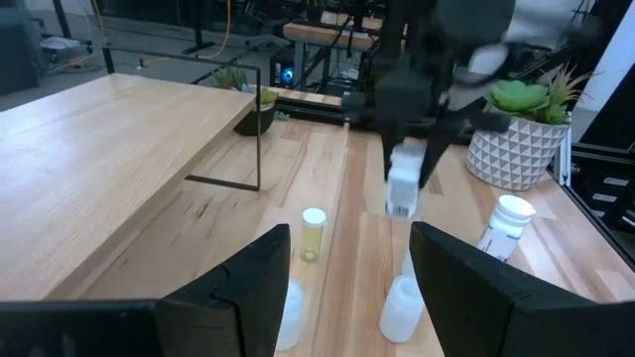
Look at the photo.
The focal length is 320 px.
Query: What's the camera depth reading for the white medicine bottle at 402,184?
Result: 370 mm
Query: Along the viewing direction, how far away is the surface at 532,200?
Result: 544 mm
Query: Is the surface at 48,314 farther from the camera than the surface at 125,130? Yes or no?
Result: no
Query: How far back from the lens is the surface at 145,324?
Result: 35 mm
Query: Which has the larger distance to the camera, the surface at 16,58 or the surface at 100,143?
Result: the surface at 16,58
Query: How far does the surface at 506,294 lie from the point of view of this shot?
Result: 60 mm
